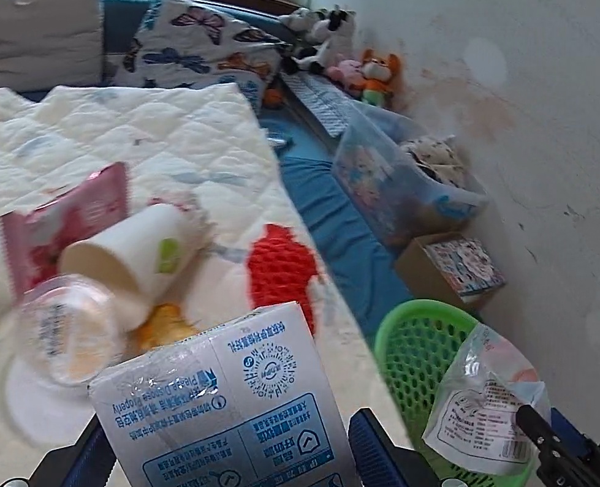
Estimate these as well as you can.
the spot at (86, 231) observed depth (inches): 9.4
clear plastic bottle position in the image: not found
